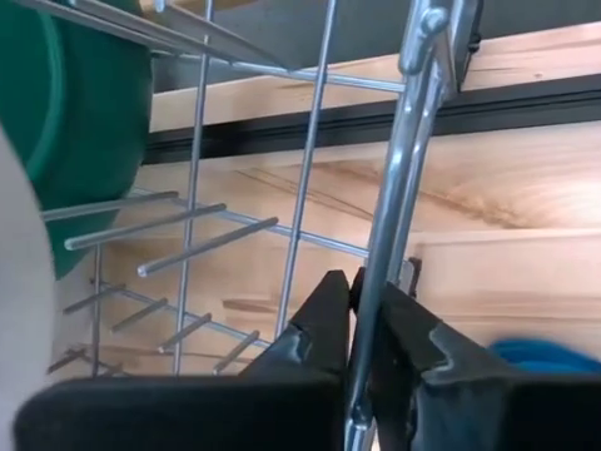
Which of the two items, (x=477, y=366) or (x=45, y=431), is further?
(x=477, y=366)

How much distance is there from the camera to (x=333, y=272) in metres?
0.102

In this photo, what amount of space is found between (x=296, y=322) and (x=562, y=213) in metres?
0.179

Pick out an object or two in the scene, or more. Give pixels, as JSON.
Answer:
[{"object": "rack", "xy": [395, 214]}]

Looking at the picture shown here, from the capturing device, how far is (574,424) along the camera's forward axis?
3.4 cm

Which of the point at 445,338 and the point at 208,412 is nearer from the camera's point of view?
the point at 208,412

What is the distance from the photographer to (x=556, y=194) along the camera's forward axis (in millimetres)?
195

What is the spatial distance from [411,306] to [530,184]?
0.503ft

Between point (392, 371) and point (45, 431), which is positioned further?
point (392, 371)

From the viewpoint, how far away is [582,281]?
0.196 metres

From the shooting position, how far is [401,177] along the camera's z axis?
7.7 cm

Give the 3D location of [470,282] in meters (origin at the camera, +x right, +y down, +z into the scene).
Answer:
(0.092, 0.031, 0.216)

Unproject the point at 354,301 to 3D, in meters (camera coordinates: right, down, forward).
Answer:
(0.013, 0.017, 0.094)

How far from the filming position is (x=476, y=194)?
0.684 feet

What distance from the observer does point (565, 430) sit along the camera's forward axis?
0.112 ft

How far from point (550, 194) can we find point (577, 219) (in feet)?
0.058

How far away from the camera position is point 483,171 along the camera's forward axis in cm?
20.5

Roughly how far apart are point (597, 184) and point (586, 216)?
16 millimetres
